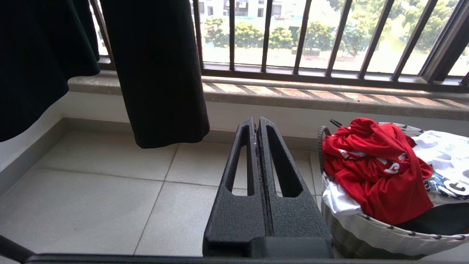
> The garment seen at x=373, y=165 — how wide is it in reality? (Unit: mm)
Roughly 157 millimetres
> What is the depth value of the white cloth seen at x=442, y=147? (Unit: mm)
Roughly 586 millimetres
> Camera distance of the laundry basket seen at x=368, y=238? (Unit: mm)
Roughly 530 millimetres
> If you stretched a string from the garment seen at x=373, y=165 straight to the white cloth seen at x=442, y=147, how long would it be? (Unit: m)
Roughly 0.246 metres
